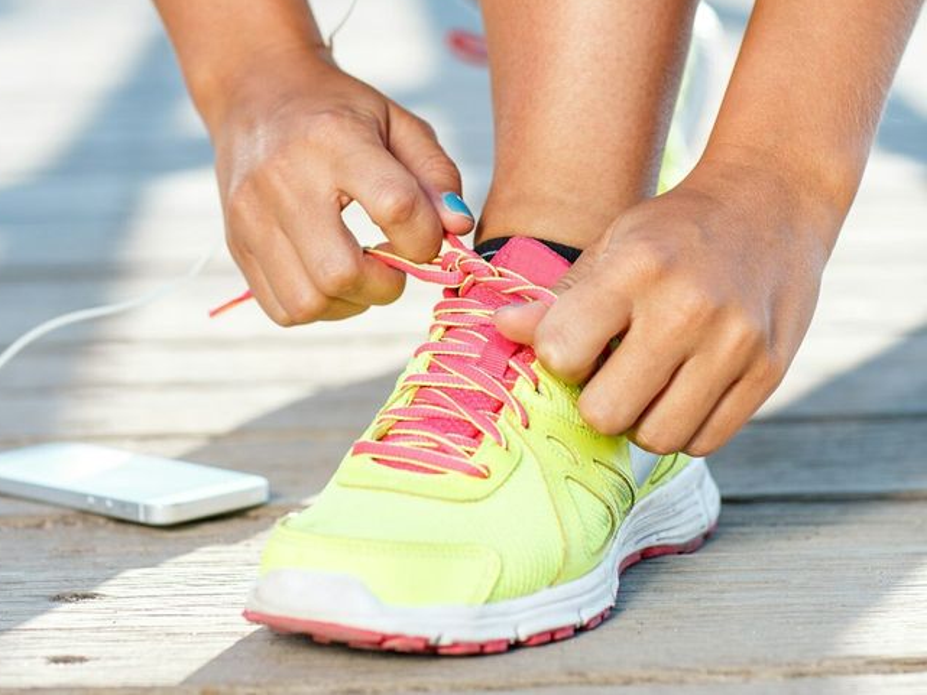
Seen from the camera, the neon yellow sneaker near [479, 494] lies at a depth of 35.5 inches.
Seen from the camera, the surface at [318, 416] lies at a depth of 49.1 inches.
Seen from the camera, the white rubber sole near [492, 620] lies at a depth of 34.6 inches.
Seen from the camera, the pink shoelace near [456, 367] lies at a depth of 37.1 inches.
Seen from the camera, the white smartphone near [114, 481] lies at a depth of 42.7 inches.
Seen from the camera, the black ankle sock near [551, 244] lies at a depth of 38.0 inches.
